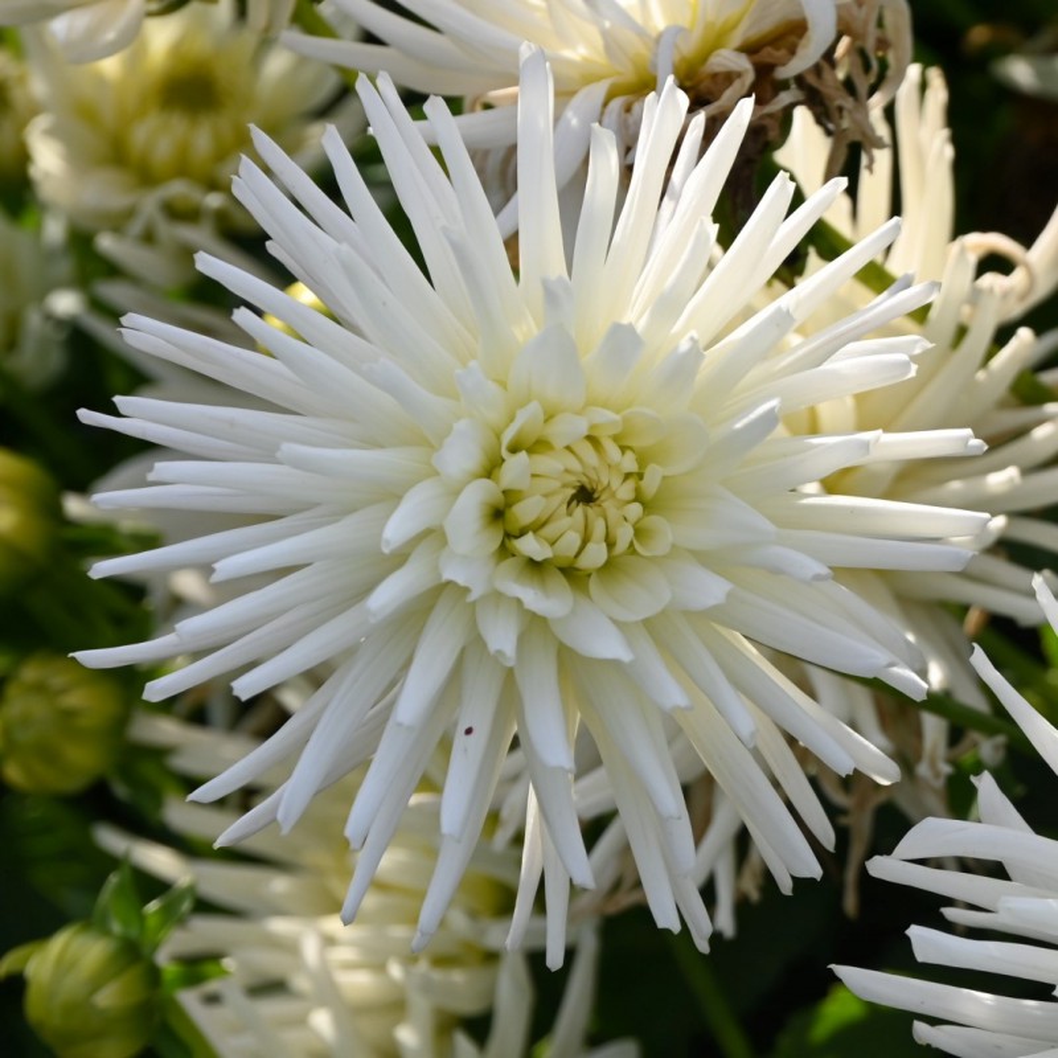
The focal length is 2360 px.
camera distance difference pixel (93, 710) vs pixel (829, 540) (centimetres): 12.3
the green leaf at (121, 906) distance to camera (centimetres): 38.8
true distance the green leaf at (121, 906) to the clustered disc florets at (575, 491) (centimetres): 12.8
